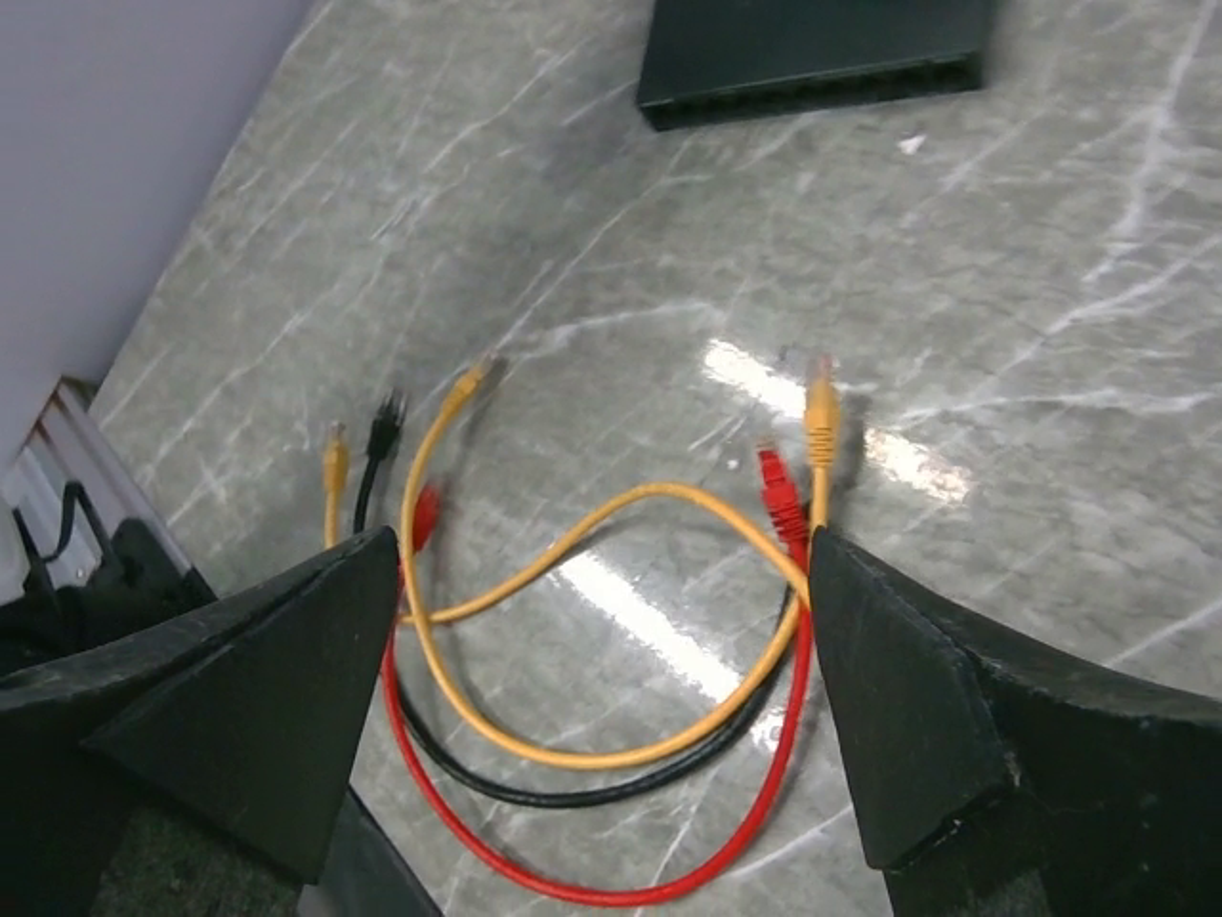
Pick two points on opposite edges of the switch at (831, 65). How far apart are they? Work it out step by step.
Physical span: about 15.9 cm
Edges: (642, 65), (986, 65)
Span in the image = 986 - 642 = 344 px
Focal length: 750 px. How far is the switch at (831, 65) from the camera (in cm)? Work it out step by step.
Depth = focal length * physical span / span in the image = 750 * 15.9 / 344 = 34.7 cm
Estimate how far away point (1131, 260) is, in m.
0.28
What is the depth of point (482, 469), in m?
0.40
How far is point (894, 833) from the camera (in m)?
0.10
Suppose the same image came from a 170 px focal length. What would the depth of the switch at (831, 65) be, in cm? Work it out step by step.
Depth = focal length * physical span / span in the image = 170 * 15.9 / 344 = 7.9 cm
